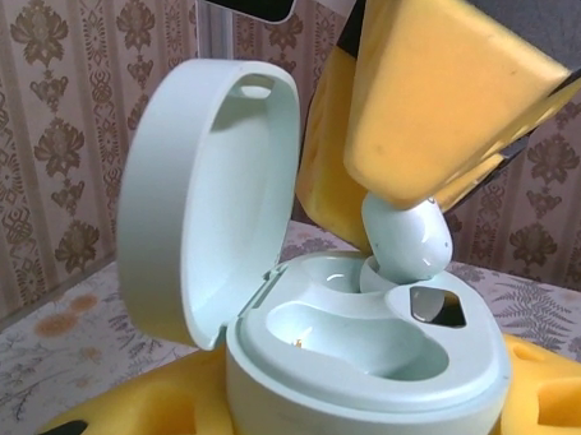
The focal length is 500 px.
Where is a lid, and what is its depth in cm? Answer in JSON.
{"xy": [178, 232], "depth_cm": 6.5}
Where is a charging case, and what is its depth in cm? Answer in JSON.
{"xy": [359, 383], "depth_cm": 6.2}
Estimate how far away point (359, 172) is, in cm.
8.8
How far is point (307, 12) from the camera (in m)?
0.744
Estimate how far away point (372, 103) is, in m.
0.087
